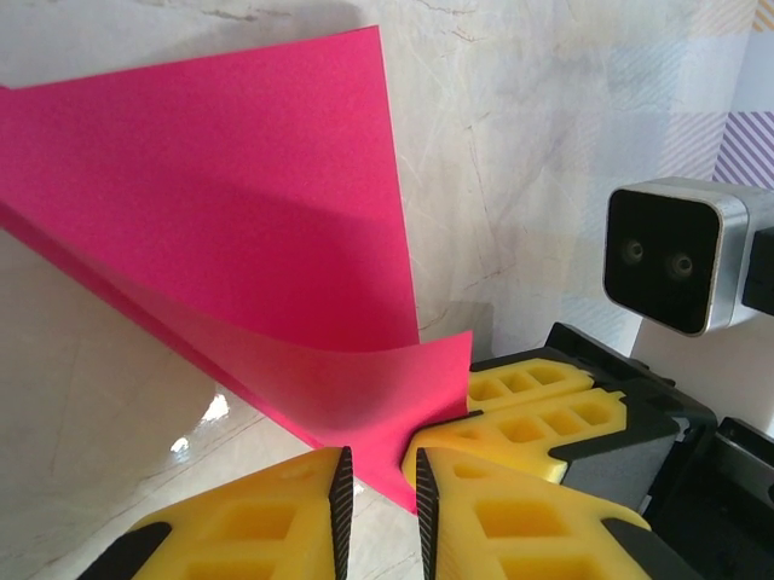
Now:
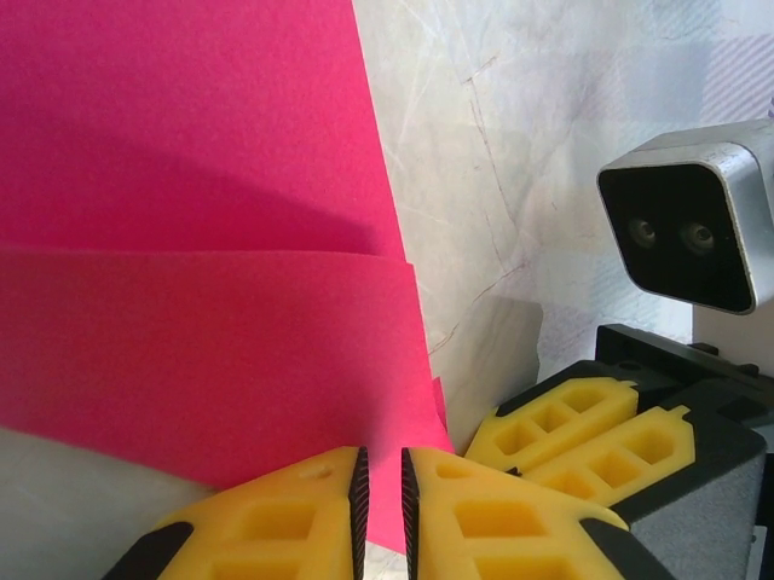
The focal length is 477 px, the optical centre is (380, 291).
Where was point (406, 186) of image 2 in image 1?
[422, 197]
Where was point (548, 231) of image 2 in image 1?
[519, 248]
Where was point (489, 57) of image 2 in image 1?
[484, 113]
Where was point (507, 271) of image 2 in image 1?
[486, 274]
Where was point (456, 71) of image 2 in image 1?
[461, 121]
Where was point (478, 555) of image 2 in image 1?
on the gripper
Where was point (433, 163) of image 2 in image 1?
[441, 184]
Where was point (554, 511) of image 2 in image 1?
on the gripper
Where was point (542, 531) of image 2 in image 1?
on the gripper
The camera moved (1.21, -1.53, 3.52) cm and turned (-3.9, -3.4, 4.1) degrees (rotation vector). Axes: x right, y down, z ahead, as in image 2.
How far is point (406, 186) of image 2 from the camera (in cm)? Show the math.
In image 1: (422, 197)
Lens distortion: small
Corrected for the turn = (422, 197) rotated by (3.9, 3.4, -4.1) degrees = (443, 158)
Disparity in x = 443 - 406 = 37 px
Pixels from centre = 443 - 380 = 63 px
Depth = (focal length * move right - pixels from centre * move ahead) / disparity = (477 * 1.21 - 63 * 3.52) / 37 = (577.17 - 221.76) / 37 = 355.41 / 37 = 9.6 cm
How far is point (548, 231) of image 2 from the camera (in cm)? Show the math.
In image 1: (519, 248)
Lens distortion: small
Corrected for the turn = (519, 248) rotated by (3.9, 3.4, -4.1) degrees = (547, 203)
Disparity in y = 203 - 231 = -28 px
Pixels from centre = 203 - 291 = -88 px
Depth = (focal length * move down - pixels from centre * move ahead) / disparity = (477 * (-1.53) - (-88) * 3.52) / (-28) = (-729.81 - (-309.76)) / (-28) = -420.05 / (-28) = 15.0 cm
